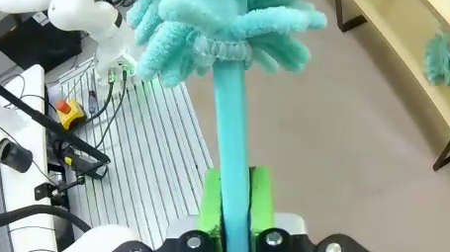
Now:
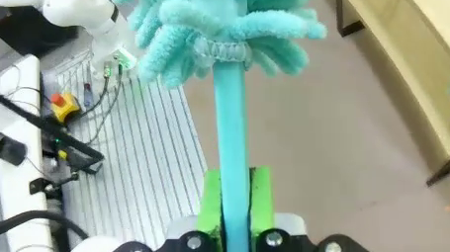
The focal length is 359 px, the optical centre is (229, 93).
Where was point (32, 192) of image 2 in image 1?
[37, 197]
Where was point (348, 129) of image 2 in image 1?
[353, 120]
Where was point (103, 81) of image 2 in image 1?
[107, 87]
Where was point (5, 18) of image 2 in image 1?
[8, 33]
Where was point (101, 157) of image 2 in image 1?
[107, 160]
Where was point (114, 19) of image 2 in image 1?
[118, 25]
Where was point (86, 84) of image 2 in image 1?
[91, 91]
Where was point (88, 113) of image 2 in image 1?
[93, 119]
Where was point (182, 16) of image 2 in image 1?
moved
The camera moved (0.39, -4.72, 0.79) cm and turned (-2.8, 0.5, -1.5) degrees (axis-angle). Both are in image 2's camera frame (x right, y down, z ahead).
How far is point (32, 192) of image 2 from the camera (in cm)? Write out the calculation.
In image 1: (37, 197)
Lens distortion: too large to triangulate
Estimated depth ≈ 91.7 cm
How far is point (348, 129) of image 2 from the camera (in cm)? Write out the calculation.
In image 1: (353, 120)
Lens distortion: too large to triangulate
Estimated depth ≈ 72.0 cm
